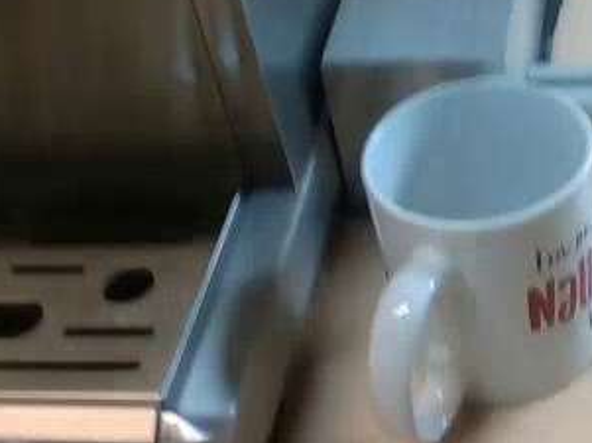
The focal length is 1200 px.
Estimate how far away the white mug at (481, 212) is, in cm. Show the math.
True size ≈ 11.9 cm
Edges: (476, 80), (489, 402)
Apparent size = √((489 − 476)² + (402 − 80)²) = 322 px
Depth = focal length × true size / apparent size = 1200 × 11.9 / 322 = 44.3 cm
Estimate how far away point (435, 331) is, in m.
0.406
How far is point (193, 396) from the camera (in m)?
0.403
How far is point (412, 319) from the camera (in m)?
0.384
